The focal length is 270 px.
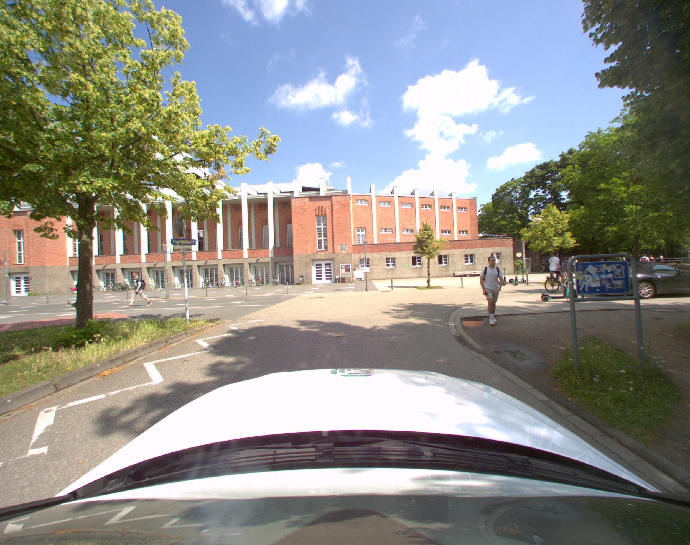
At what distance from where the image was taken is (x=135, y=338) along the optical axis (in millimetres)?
5347

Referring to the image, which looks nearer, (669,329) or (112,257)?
(669,329)

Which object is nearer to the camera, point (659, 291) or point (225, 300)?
point (659, 291)

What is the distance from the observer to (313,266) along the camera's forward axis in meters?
28.0

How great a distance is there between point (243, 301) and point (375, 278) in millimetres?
17926

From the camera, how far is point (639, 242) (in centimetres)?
3050

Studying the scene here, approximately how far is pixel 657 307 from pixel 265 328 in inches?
435

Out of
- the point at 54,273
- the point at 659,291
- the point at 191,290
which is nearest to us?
the point at 659,291

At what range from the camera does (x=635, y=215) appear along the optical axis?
523cm

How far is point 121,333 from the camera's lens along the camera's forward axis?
5.74 m

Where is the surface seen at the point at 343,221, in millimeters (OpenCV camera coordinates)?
(-162, -5224, 27551)

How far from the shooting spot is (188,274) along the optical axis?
103ft

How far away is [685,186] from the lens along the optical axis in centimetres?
425

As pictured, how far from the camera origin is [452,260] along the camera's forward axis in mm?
30036

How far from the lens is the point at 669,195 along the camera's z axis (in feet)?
15.7

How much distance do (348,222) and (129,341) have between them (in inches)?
931

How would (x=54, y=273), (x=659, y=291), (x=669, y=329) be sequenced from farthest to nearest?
(x=54, y=273)
(x=659, y=291)
(x=669, y=329)

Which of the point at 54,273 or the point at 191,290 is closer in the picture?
the point at 191,290

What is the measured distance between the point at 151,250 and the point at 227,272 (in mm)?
10886

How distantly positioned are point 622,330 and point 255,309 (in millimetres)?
10644

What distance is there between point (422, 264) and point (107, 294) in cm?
3254

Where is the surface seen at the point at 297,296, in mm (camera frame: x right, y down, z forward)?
(-2883, 1450, 16433)

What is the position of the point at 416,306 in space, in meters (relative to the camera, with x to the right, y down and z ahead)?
(2.65, 1.23, 9.91)
